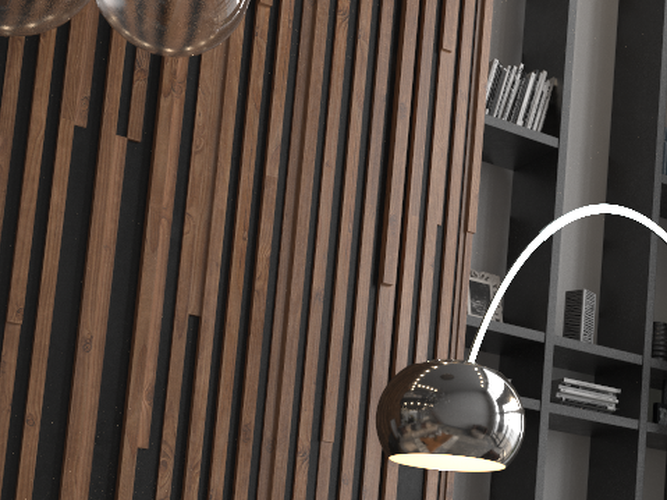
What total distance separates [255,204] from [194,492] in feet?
3.31

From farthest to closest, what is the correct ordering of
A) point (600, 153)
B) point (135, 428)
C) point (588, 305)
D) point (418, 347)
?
point (600, 153), point (588, 305), point (418, 347), point (135, 428)

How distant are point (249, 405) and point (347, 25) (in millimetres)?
1428

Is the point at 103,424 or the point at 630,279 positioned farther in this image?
the point at 630,279

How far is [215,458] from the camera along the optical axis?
157 inches

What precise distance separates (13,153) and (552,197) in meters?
2.15

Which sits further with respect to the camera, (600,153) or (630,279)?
(600,153)

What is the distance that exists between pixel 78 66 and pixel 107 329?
82 centimetres

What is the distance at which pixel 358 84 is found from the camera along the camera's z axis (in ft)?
15.0

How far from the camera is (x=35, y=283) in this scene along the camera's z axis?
3.91 meters

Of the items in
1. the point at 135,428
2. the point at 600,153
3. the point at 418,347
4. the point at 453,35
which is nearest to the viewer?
the point at 135,428

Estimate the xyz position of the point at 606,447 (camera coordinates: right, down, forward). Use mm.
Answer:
(1176, 838, 5161)

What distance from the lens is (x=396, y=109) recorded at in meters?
4.60

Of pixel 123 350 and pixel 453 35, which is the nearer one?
pixel 123 350

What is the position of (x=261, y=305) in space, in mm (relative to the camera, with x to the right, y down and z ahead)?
(-241, 190, 4184)

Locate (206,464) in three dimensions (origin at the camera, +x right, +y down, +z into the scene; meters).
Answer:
(-0.42, 0.69, 4.00)

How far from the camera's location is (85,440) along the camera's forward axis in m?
3.84

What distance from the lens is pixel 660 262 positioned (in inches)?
223

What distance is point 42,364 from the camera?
12.6ft

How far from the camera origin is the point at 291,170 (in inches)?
172

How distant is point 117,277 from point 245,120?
0.72 m

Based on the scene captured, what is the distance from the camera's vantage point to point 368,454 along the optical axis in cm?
423

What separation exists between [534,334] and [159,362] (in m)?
1.60
